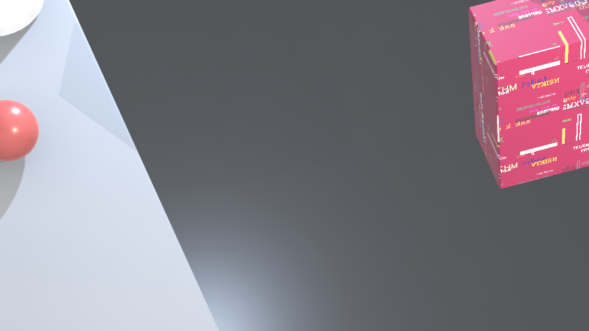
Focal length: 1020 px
[request] From this vantage point, how far off is the point at (6,20)?
[reply] 74 cm
[request] In terms of distance from the camera, does the point at (465,253) exceed the point at (90,268)?
[reply] yes
[request] What is the distance between the camera and the point at (415,56)?
[reply] 190 cm
[request] Tell me whether the point at (31,112) is closer to the camera than the point at (400,154).
[reply] yes
[request] Estimate the distance that separates the point at (6,20) and the point at (338,257).
[reply] 103 cm
[request] Along the viewing direction, how far away is the point at (338,257)?
[reply] 169 cm
